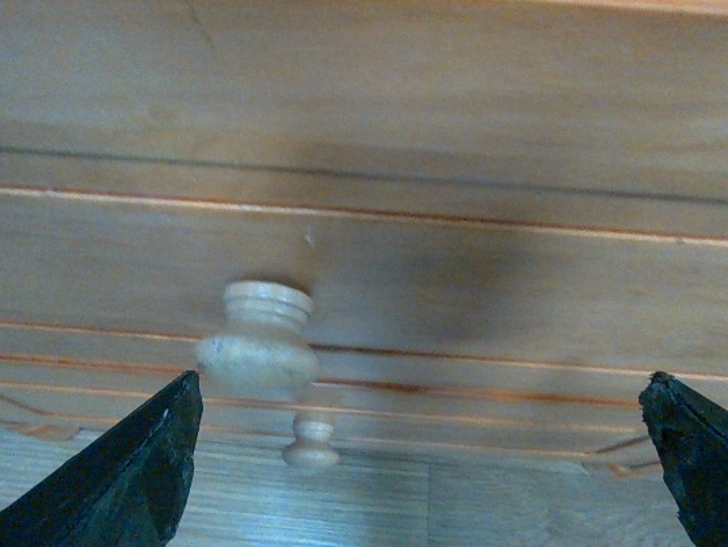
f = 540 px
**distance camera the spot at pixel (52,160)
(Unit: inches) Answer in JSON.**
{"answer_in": 3.0}

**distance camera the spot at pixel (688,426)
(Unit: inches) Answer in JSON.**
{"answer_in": 3.4}

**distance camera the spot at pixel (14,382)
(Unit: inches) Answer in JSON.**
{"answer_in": 8.3}

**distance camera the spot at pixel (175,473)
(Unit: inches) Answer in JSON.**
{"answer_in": 3.5}

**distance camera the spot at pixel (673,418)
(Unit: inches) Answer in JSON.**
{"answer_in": 3.6}

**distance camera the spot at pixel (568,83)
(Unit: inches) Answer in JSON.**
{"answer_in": 2.3}

